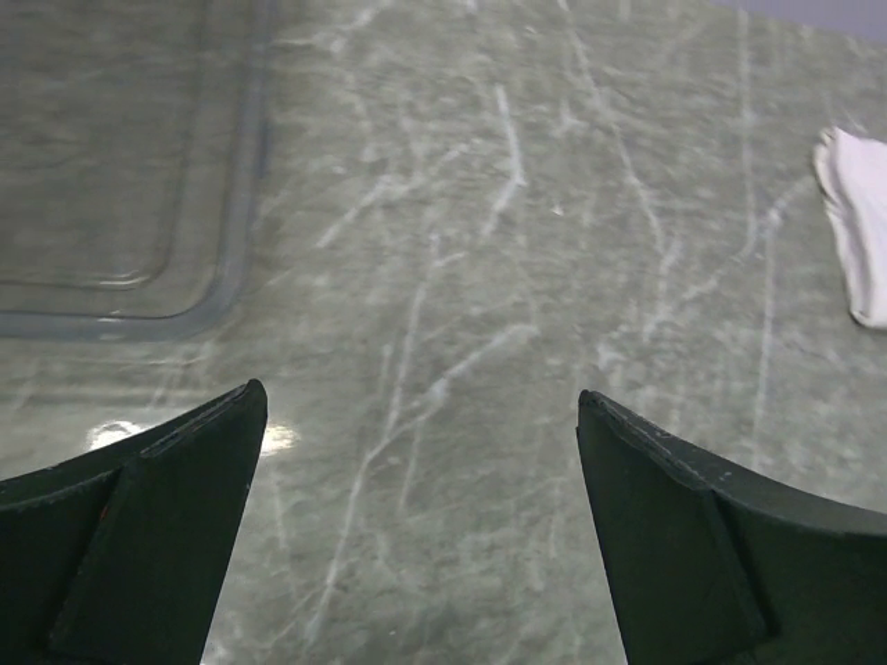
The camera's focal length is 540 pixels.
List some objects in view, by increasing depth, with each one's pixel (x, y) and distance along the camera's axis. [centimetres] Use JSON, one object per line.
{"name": "clear plastic container", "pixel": [133, 135], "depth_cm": 36.8}
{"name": "white folded cloth", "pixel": [851, 171], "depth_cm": 52.9}

